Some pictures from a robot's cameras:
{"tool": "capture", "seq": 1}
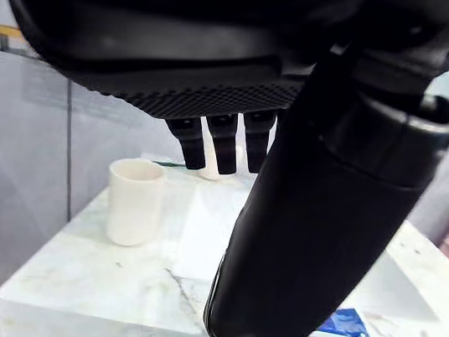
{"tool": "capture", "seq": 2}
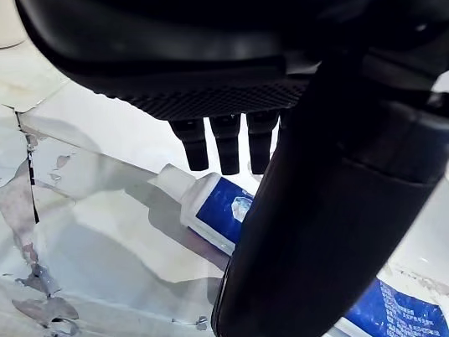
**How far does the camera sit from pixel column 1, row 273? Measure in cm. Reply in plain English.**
Pixel column 1, row 273 sits 11.1 cm from the camera.

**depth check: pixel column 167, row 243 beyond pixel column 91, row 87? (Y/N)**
Y.

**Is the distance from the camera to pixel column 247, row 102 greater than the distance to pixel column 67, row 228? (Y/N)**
N.

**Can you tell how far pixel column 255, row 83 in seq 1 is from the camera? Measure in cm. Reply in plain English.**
Looking through the camera, pixel column 255, row 83 in seq 1 is about 6.8 cm away.

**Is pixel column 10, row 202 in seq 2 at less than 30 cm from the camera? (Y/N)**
Y.

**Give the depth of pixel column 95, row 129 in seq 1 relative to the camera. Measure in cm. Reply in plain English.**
The photo places pixel column 95, row 129 in seq 1 at a depth of 73.9 cm.

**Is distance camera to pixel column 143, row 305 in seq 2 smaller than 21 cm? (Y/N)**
Y.

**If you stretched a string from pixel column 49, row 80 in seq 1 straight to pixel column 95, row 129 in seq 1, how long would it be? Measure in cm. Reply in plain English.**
The segment joining pixel column 49, row 80 in seq 1 and pixel column 95, row 129 in seq 1 has a length of 15.2 cm.

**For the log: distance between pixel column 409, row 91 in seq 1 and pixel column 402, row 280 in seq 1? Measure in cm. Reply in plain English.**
distance from pixel column 409, row 91 in seq 1 to pixel column 402, row 280 in seq 1 is roughly 58.1 cm

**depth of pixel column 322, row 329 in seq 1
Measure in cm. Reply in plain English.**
Relative to the camera, pixel column 322, row 329 in seq 1 sits at a depth of 31.7 cm.

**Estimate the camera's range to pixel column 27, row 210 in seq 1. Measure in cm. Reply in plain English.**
The camera is separated from pixel column 27, row 210 in seq 1 by 87.3 cm.

